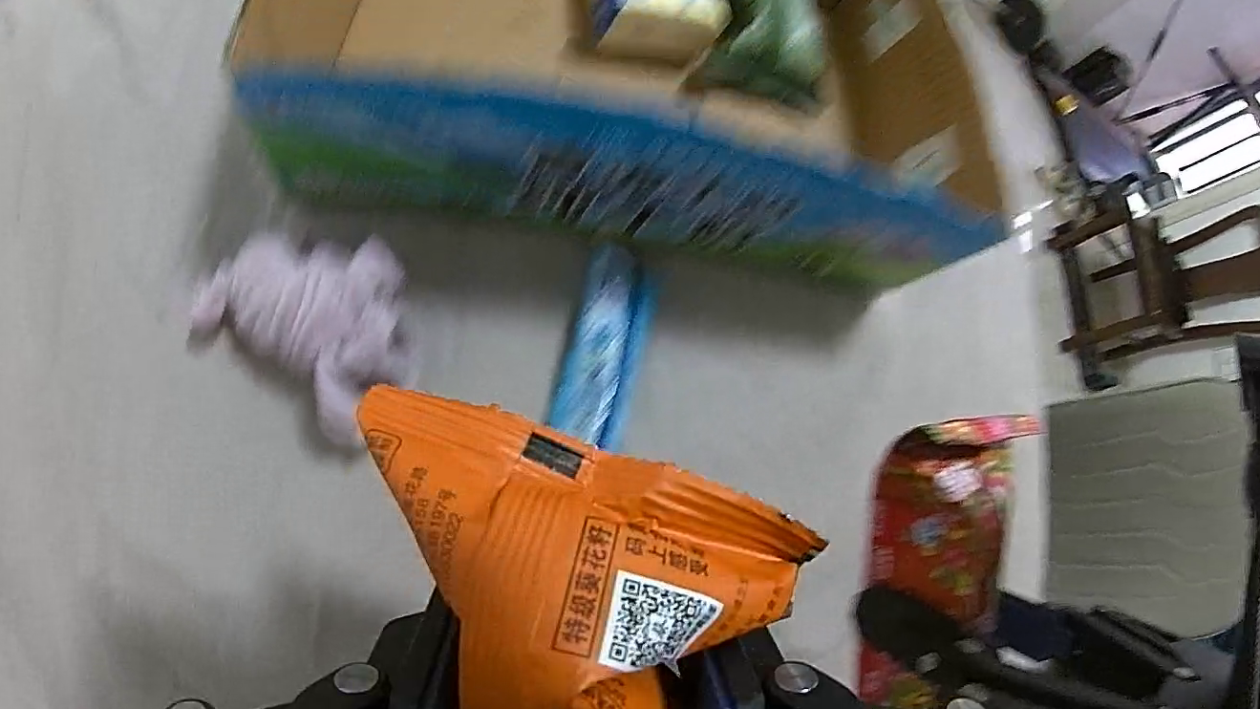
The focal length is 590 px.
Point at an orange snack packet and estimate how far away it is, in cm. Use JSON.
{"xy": [576, 576], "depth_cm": 7.7}
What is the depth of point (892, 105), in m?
0.286
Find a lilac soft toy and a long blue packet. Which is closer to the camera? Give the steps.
Lilac soft toy: pixel (308, 312), depth ≈ 21.0 cm
Long blue packet: pixel (605, 346), depth ≈ 24.3 cm
Depths: 21.0 < 24.3
Answer: lilac soft toy
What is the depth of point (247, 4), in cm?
13.1
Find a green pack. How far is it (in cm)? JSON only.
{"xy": [773, 25], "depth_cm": 26.5}
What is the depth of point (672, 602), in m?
0.077
